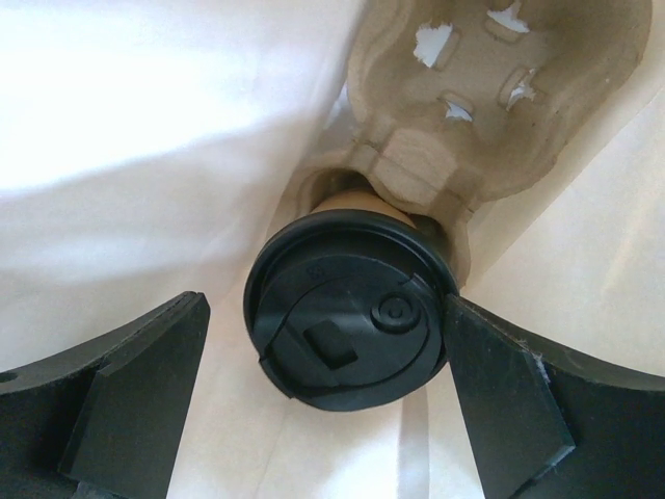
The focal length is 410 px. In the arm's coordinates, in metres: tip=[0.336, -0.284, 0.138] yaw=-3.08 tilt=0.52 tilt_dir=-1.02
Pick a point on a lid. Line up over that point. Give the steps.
Lid: at (366, 312)
Going straight down, the gripper lands at: (324, 301)
Offset right in the picture ~ 0.017 m
Offset up in the picture ~ 0.004 m
Picture right, in the arm's axes = (cos(yaw), sin(yaw)) = (cos(-3.08), sin(-3.08)) = (-0.998, -0.062)
Picture up, in the arm's axes = (-sin(yaw), cos(yaw)) = (0.062, -0.998)
Move = offset right * picture right + offset up * picture up = 0.017 * (-0.998, -0.062) + 0.004 * (0.062, -0.998) = (-0.017, -0.005) m
Target = tip + move = (0.336, -0.284) + (-0.017, -0.005) = (0.319, -0.289) m
Distance to move = sqrt((-0.017)**2 + (-0.005)**2) = 0.018 m
Already lined up (within 0.02 m)? 0.018 < 0.02, so yes
